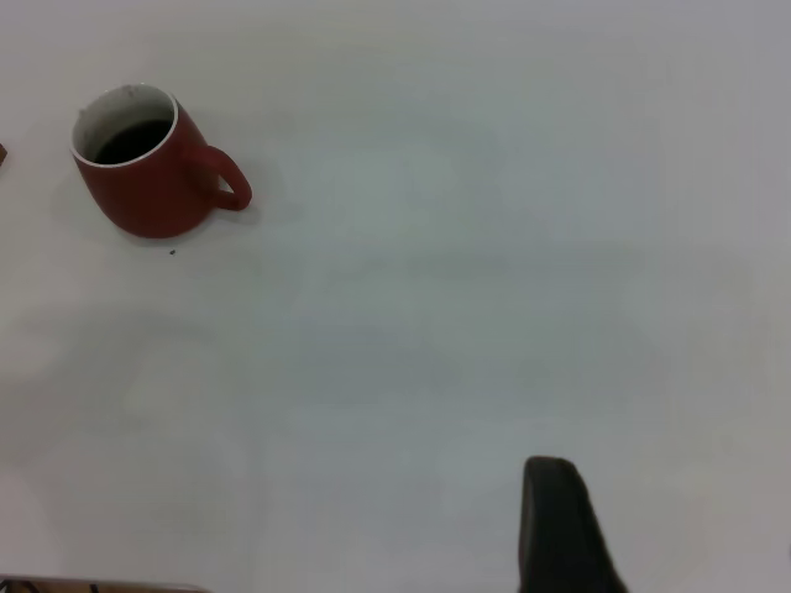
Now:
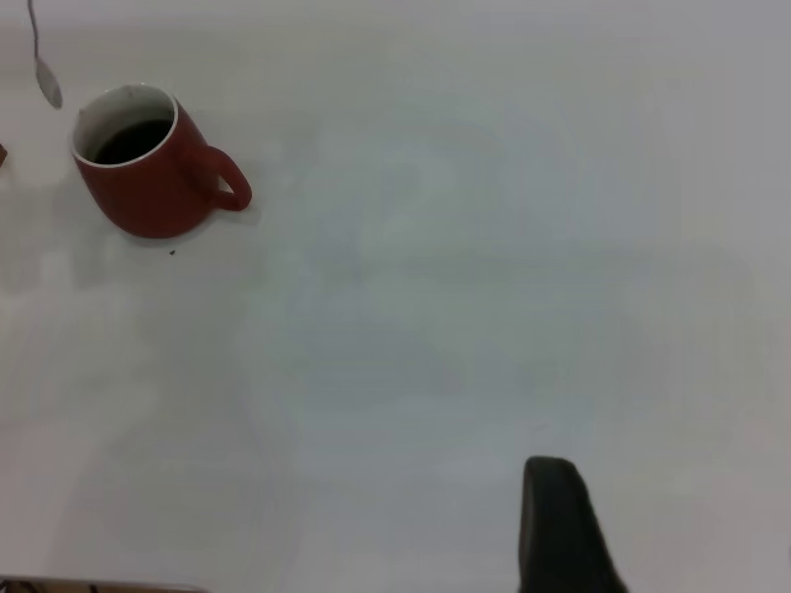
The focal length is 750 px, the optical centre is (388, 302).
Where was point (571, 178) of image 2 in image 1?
[571, 178]
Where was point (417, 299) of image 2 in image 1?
[416, 299]
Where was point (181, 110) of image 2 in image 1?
[181, 110]
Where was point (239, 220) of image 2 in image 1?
[239, 220]
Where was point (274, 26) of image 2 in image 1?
[274, 26]
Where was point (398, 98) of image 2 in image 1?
[398, 97]
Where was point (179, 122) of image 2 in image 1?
[179, 123]
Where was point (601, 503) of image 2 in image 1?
[600, 503]
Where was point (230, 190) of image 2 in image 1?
[230, 190]
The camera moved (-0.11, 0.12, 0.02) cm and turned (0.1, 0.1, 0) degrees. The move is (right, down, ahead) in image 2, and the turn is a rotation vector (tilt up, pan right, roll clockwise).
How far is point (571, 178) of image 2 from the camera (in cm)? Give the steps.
In image 1: (571, 178)
Lens distortion: small
Corrected for the turn = (571, 178) rotated by (-0.1, -0.1, 0) degrees = (570, 179)
Parallax in x = 570 − 571 = -1 px, too small to triangulate
Depth by eye ≈ 59.1 cm
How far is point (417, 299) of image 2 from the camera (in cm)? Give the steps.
In image 1: (416, 299)
Lens distortion: small
Corrected for the turn = (416, 299) rotated by (-0.1, -0.1, 0) degrees = (415, 300)
Parallax in x = 415 − 417 = -2 px, too small to triangulate
Depth by eye ≈ 54.6 cm
